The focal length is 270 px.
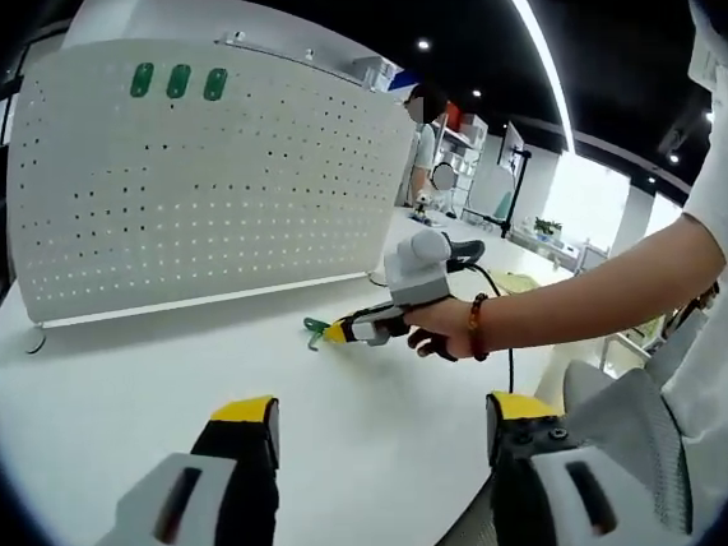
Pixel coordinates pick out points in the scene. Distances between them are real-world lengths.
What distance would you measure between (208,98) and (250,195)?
0.16m

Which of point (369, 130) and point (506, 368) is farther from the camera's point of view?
point (369, 130)

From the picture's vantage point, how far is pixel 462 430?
261 mm

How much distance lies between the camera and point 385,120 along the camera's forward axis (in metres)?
0.44

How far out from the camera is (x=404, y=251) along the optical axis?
0.895 feet

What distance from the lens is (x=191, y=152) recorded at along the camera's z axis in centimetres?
26.5

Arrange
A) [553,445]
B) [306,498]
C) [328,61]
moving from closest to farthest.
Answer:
[553,445] → [306,498] → [328,61]

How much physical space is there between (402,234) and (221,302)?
2.621 feet

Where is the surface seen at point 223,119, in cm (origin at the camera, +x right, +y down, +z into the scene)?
(-18.3, -19.6, 27.1)

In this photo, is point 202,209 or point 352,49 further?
point 352,49

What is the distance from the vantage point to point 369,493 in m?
0.18

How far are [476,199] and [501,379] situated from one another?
5152mm

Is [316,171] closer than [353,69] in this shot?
Yes

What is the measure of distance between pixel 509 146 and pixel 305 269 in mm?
1931

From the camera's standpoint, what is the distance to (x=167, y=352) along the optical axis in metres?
0.26

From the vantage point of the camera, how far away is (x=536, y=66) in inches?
84.58

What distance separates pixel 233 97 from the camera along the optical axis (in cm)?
26.3

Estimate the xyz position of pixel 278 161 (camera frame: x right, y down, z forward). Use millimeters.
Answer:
(-126, -162, 356)

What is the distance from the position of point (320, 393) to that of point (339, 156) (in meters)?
0.36

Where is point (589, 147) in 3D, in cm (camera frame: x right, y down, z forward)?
(430.7, -244.6, 338.3)

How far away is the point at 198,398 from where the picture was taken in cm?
22.1

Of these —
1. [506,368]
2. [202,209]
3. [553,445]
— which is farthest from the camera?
[506,368]

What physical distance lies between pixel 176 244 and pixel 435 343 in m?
0.37
